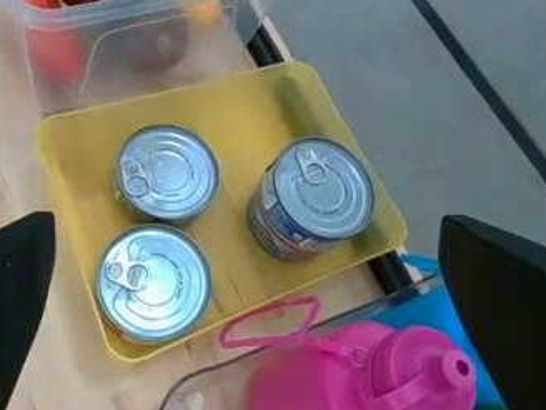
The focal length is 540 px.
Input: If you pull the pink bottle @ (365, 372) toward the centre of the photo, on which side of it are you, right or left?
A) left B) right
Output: A
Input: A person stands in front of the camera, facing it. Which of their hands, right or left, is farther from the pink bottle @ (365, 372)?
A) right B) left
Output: A
